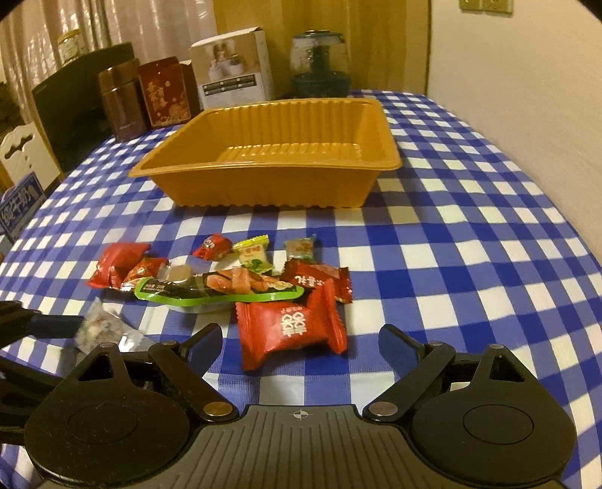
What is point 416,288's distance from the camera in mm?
201

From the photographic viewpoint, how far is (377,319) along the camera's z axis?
0.612 feet

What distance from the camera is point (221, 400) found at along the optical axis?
0.060m

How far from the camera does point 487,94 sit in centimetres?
35.5

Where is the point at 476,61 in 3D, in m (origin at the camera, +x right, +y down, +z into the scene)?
(0.327, -0.369, 0.349)

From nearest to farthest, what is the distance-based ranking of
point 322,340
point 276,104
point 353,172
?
point 322,340 → point 353,172 → point 276,104

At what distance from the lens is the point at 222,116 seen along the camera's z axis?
0.383 m

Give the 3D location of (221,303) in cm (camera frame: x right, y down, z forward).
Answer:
(-5.4, 3.0, 18.7)

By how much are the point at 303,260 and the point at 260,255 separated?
0.036 metres

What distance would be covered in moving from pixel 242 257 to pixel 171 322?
0.256ft

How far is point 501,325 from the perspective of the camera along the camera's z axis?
0.167 m

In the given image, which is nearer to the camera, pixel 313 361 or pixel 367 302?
pixel 313 361

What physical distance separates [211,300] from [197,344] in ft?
0.248

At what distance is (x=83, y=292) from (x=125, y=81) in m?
0.514

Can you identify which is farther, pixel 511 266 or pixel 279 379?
pixel 511 266

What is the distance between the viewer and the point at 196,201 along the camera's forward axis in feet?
0.964

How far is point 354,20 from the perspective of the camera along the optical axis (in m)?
0.461

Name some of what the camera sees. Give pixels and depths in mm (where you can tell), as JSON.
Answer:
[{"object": "glass jar", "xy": [320, 63]}, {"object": "wall", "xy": [526, 75]}, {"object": "white box", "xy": [233, 71], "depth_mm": 440}]
